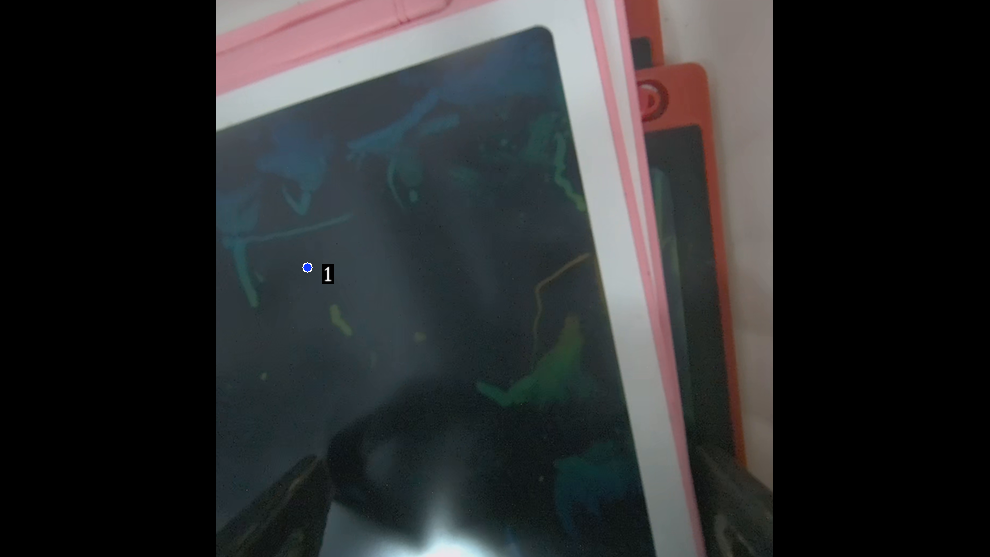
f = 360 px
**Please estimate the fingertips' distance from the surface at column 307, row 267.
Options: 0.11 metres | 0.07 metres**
0.07 metres

